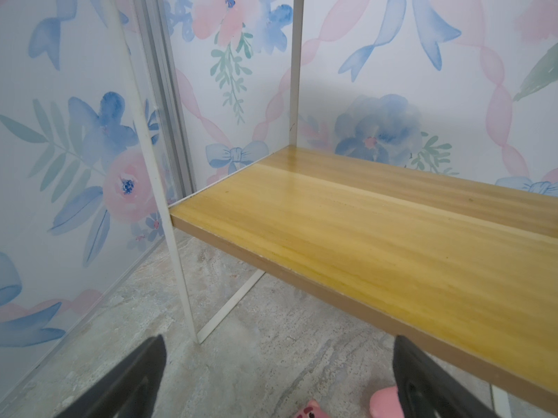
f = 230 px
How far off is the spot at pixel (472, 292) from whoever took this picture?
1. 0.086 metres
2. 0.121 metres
2.
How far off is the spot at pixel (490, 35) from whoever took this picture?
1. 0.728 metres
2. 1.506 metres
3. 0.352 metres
3.
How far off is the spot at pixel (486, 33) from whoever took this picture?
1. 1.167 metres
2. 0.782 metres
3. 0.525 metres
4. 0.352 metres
4.
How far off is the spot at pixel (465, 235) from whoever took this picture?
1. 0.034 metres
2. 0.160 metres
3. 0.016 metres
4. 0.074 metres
2.
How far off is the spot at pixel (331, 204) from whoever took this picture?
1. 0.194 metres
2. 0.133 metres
1.
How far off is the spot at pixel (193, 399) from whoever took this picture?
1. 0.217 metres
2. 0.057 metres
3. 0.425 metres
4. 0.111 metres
1.
